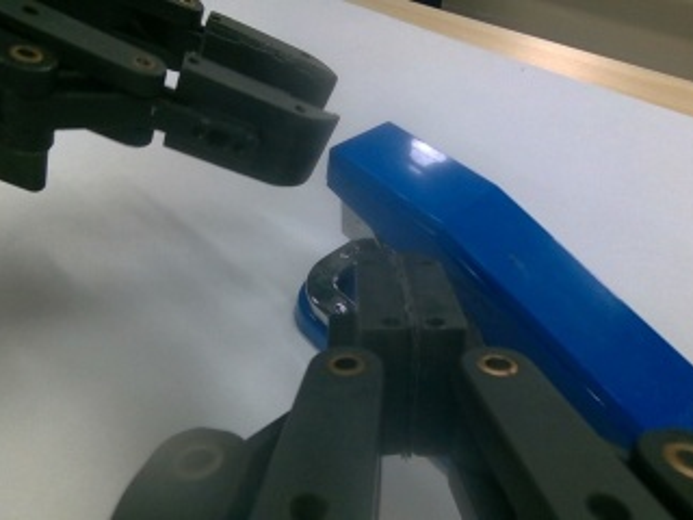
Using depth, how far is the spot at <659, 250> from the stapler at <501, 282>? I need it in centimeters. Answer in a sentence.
In the real scene, the spot at <659, 250> and the stapler at <501, 282> are separated by 11.3 cm, point to point.
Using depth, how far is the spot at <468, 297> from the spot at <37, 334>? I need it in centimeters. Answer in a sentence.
In the real scene, the spot at <468, 297> and the spot at <37, 334> are separated by 14.1 cm, point to point.
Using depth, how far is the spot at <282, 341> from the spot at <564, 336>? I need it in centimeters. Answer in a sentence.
In the real scene, the spot at <282, 341> and the spot at <564, 336> are separated by 8.7 cm, point to point.
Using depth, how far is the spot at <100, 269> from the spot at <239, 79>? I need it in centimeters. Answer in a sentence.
In the real scene, the spot at <100, 269> and the spot at <239, 79> are separated by 10.3 cm, point to point.
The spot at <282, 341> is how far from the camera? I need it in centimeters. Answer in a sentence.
Looking through the camera, the spot at <282, 341> is about 15.2 cm away.
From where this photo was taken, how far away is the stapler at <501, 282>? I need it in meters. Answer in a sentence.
The distance between the lens and the stapler at <501, 282> is 0.100 m.
